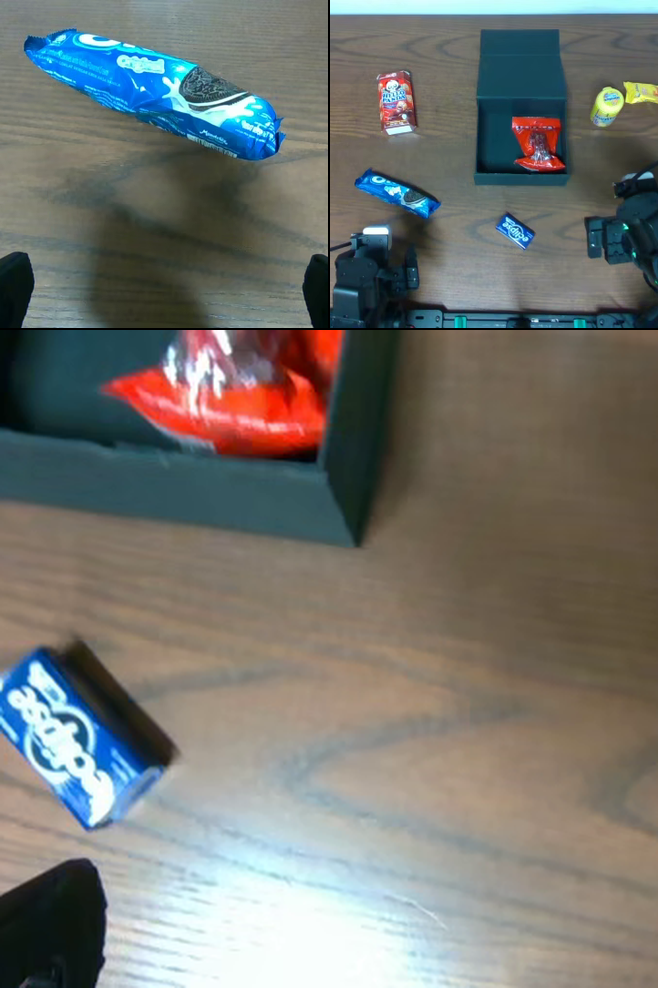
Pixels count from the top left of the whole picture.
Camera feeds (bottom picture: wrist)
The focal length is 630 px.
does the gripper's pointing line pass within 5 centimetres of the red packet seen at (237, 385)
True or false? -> false
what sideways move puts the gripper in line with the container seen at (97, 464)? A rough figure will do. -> 12 centimetres to the left
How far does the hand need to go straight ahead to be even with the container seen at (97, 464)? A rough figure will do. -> 18 centimetres
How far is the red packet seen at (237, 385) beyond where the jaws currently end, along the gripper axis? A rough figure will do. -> 19 centimetres
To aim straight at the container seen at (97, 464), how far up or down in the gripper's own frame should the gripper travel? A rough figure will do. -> 5 centimetres up
